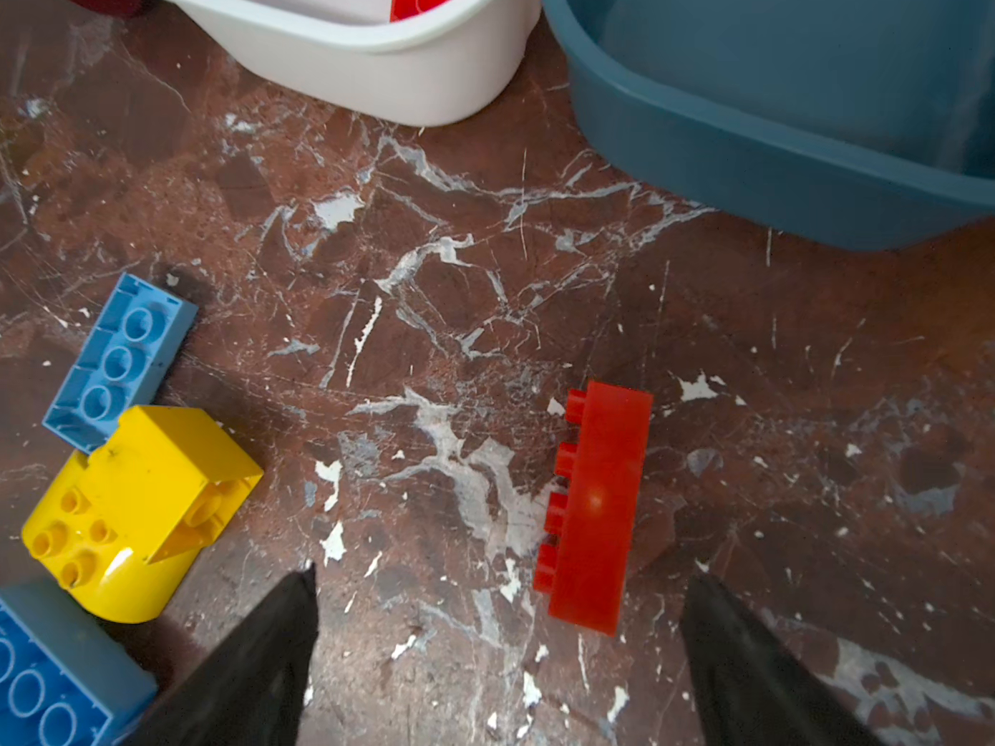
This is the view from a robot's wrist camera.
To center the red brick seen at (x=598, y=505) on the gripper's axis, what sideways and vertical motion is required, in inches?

Right by 1.3 inches, then down by 0.8 inches.

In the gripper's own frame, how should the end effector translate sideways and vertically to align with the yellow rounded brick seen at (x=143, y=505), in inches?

Left by 4.5 inches, then down by 1.4 inches.

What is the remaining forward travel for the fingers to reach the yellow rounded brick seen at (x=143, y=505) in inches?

2.2 inches.

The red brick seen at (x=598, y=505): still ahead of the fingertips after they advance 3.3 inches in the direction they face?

No.

